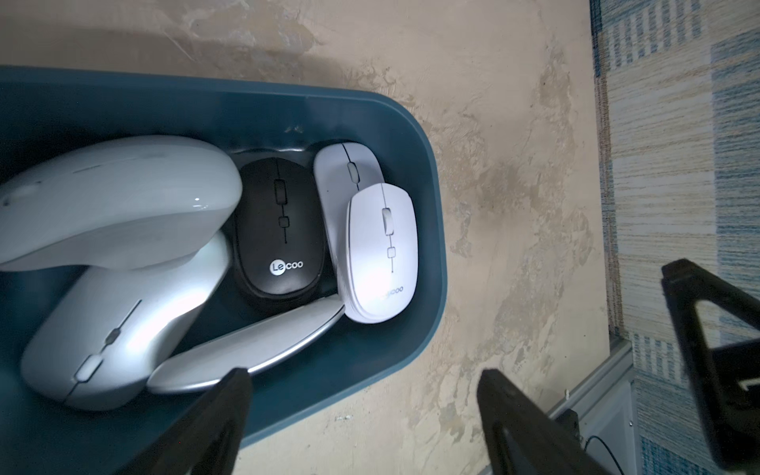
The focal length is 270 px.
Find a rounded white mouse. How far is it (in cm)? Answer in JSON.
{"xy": [378, 263], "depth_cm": 18.1}
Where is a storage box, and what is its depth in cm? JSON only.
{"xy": [64, 111], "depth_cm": 11.2}
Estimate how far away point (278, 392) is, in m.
0.16
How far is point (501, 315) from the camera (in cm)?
31.5
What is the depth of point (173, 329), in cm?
14.7
